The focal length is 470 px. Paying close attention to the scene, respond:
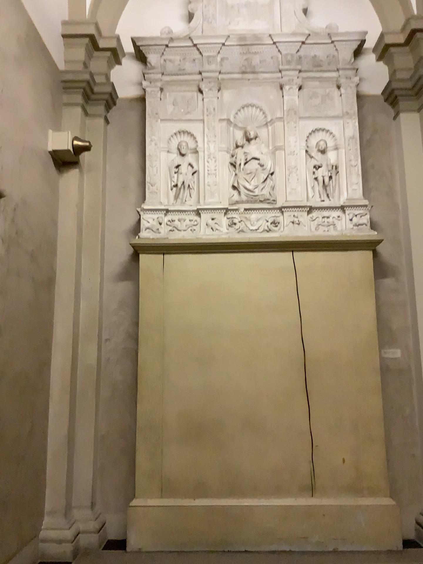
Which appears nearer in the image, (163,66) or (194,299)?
(194,299)

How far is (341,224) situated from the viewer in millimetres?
4375

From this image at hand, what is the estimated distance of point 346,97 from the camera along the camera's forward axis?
4.68 metres

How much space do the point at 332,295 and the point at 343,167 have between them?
1247 mm

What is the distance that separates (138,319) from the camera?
14.1 feet

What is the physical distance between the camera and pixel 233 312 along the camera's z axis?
4242mm

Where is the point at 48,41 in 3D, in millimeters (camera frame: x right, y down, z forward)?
(-1401, -2022, 4059)

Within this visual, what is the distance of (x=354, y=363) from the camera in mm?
4121

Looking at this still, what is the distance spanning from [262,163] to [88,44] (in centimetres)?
209

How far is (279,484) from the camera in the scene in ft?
13.0

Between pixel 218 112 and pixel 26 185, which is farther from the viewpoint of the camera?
pixel 218 112

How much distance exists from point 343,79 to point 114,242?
9.22 feet

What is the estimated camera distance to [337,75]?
15.5 feet

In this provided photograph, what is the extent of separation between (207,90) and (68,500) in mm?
3997

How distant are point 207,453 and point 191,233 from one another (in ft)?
6.42

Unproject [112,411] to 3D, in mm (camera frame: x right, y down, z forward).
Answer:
(-908, 1258, 4344)

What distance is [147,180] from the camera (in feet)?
14.8

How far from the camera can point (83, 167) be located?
455 centimetres

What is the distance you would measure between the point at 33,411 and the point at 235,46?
3887mm

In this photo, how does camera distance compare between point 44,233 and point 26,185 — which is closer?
point 26,185

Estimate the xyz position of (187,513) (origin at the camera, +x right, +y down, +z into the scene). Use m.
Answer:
(-0.19, 1.96, 3.88)

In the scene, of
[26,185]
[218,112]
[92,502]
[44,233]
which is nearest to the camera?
[26,185]

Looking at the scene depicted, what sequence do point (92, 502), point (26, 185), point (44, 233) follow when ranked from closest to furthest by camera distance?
point (26, 185), point (44, 233), point (92, 502)
